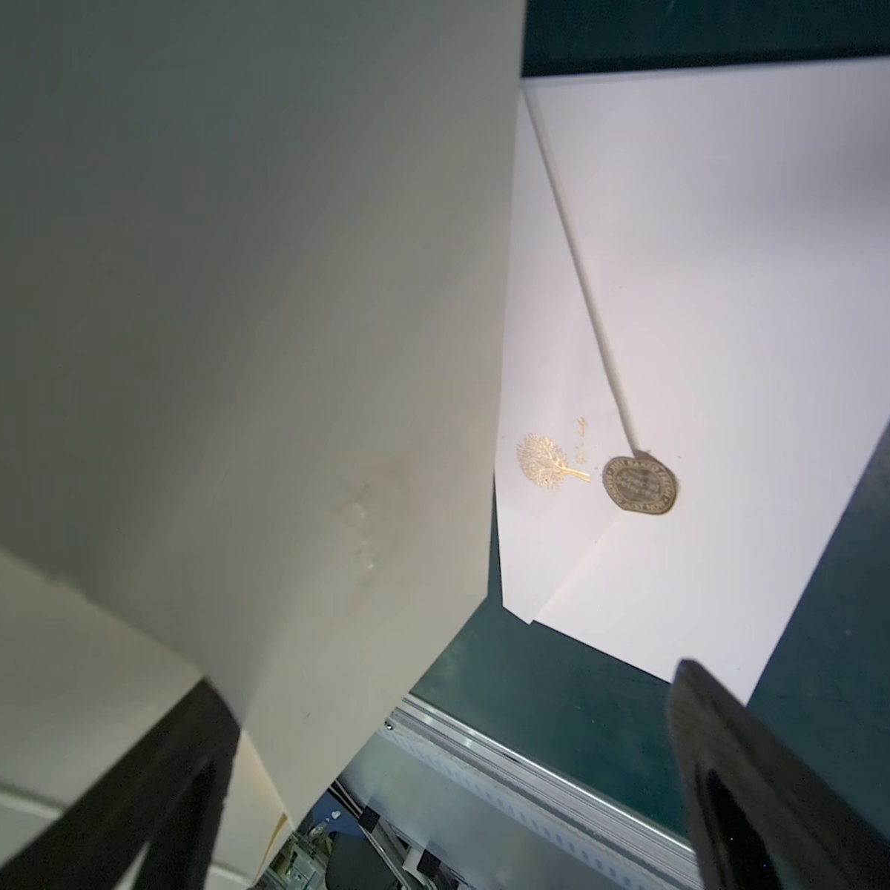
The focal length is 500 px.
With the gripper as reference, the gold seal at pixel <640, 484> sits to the right.
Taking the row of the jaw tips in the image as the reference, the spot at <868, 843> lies below it.
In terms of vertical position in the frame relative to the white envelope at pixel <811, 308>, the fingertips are further down.
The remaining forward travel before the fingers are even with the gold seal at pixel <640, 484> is 0.082 metres.
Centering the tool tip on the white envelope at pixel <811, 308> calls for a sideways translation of 0.086 metres right.
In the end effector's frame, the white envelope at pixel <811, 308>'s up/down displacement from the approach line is 0.056 metres up.
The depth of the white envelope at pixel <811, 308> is 0.118 metres.
